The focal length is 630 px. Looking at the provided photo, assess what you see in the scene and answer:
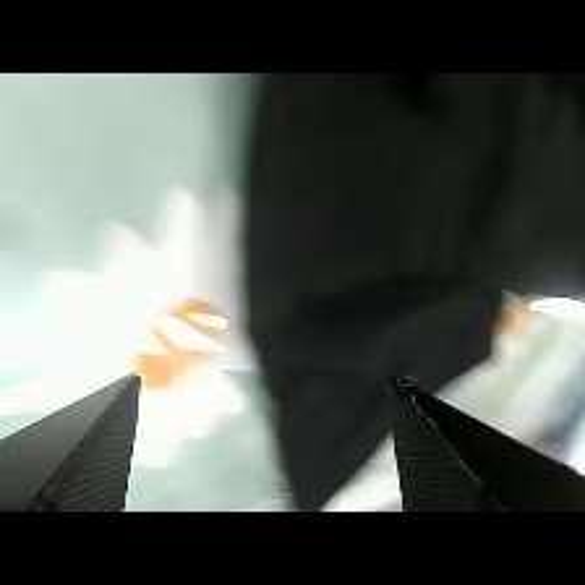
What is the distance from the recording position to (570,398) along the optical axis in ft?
2.30

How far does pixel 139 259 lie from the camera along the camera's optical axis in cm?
20.4

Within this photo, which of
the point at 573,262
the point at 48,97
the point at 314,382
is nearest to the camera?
the point at 48,97

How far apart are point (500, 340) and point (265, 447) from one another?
0.749 feet

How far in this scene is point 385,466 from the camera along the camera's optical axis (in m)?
0.43

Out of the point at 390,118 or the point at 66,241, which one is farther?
the point at 390,118

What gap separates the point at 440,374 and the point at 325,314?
0.524ft

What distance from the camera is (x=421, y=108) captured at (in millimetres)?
261

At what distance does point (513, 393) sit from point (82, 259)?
45.5 cm

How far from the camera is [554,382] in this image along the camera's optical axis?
0.62m

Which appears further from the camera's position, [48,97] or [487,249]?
[487,249]

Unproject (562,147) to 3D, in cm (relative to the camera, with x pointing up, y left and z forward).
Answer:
(9.1, -17.0, 36.9)

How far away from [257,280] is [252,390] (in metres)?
0.06

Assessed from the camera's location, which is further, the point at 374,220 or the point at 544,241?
the point at 544,241

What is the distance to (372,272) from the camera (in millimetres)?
300

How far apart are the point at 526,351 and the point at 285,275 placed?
32.9cm

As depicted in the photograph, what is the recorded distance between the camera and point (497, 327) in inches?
17.48

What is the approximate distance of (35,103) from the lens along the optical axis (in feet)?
0.52

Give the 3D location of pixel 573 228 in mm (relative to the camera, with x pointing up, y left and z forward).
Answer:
(52, -212, 443)

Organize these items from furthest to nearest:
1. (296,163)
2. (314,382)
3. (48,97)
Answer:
(314,382) > (296,163) > (48,97)

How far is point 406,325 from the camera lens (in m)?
0.35

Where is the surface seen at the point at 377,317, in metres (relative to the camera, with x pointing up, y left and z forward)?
(-0.008, -0.054, 0.325)

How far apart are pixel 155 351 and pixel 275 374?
76 mm
